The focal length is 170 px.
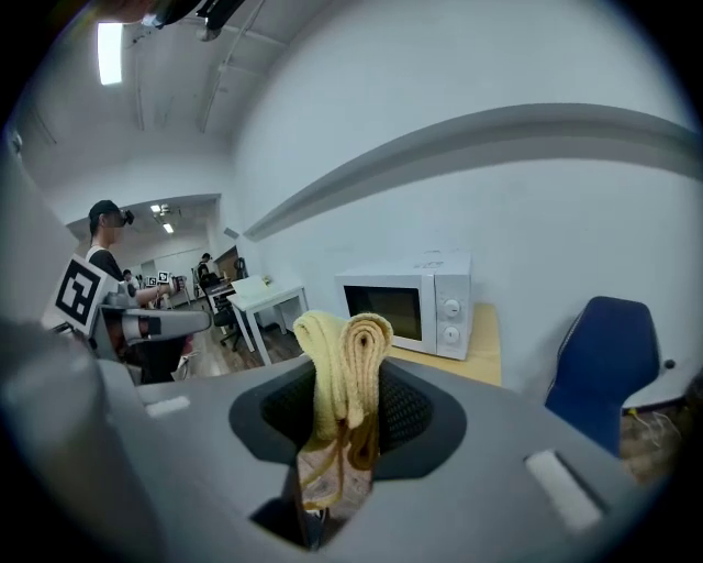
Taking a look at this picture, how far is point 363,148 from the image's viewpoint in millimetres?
658

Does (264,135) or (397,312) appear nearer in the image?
(397,312)

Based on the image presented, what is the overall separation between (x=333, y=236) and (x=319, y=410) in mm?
1134

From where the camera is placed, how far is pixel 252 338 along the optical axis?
206.6 cm

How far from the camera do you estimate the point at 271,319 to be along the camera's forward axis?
233.6cm

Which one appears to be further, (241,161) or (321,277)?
(241,161)

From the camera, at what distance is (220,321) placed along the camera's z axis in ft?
6.153

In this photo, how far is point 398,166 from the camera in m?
0.740

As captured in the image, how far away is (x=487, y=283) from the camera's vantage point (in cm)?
61.7

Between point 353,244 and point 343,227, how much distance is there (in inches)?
5.47

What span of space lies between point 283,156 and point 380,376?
57.12 inches

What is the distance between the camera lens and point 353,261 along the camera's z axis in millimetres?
1091

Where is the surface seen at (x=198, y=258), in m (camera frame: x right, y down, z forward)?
(-4.887, -0.525, 4.186)

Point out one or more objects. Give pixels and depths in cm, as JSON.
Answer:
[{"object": "cloth", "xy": [346, 357], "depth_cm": 8.2}, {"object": "microwave", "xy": [409, 300], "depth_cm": 44.4}]

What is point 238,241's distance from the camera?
2.113 meters

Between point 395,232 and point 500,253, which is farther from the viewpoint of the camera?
point 395,232

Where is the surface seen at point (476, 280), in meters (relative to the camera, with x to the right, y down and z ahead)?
(0.562, 0.025, 0.648)

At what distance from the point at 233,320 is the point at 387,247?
7.041 feet
